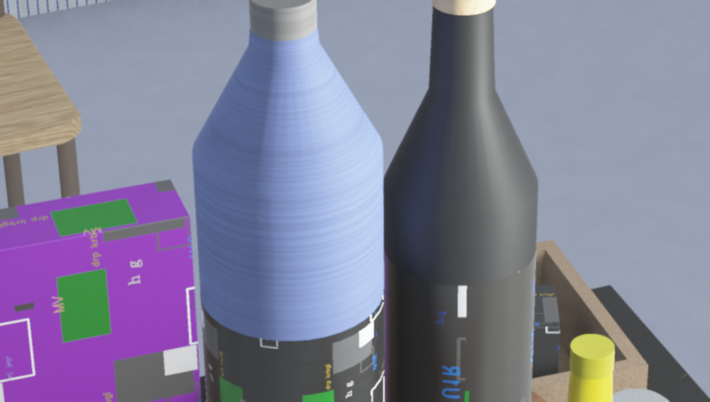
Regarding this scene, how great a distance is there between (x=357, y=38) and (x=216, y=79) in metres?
0.324

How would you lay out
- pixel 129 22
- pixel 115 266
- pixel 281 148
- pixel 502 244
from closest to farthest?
pixel 281 148 → pixel 502 244 → pixel 115 266 → pixel 129 22

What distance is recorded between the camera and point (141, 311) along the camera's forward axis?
1730 millimetres

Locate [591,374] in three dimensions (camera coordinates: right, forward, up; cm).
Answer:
(16.1, 149.9, -11.8)

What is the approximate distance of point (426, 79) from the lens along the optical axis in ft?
14.021

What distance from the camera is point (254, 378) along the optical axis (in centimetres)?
103.4

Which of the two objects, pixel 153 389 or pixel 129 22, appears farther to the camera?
pixel 129 22

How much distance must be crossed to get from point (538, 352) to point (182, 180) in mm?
2206

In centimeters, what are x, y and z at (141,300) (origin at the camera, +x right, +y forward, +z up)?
(-16.7, 172.5, -7.8)

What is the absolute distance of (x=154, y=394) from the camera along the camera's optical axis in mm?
1773

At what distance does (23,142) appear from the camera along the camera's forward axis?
3.161m

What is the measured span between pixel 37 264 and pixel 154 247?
0.301 feet

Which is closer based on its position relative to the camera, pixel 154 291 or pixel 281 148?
pixel 281 148

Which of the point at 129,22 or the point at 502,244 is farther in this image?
the point at 129,22

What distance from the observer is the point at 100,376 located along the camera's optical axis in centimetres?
174.7

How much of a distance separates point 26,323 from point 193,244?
6.768 feet

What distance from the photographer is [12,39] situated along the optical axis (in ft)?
11.213

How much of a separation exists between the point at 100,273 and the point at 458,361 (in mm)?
661

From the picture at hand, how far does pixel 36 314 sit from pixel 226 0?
9.615 ft

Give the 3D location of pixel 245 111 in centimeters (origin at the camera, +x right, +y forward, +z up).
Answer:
(-4.9, 98.2, 4.0)

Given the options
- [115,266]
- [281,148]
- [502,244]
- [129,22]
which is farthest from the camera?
[129,22]

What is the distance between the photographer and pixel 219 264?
1.012m

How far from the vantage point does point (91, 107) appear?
4192 millimetres
